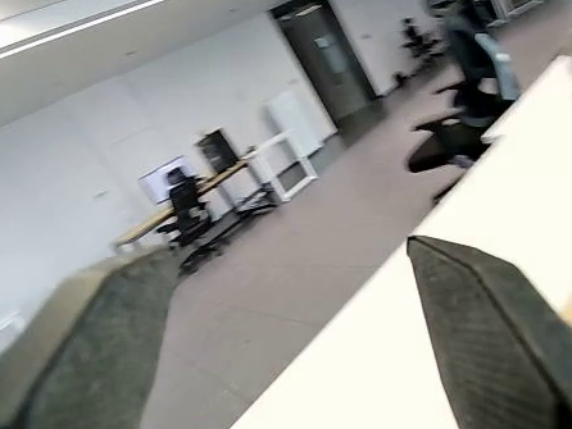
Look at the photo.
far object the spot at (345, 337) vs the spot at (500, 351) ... spot at (345, 337)
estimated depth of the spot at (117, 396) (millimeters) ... 64
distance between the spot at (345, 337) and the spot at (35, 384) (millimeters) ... 432
